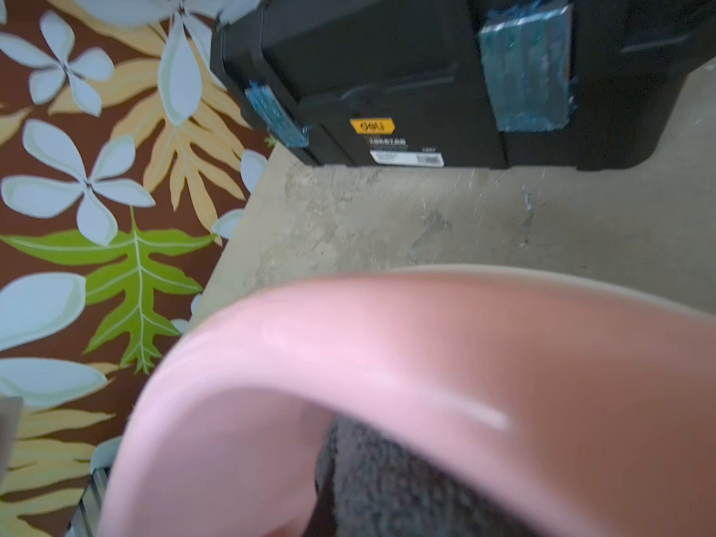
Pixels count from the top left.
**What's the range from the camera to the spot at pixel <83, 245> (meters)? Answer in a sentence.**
The depth is 0.406 m.

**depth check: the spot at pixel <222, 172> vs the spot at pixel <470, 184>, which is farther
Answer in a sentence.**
The spot at pixel <222, 172> lies farther out.

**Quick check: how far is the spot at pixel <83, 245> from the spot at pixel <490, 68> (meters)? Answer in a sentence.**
It comes to 0.507 m.

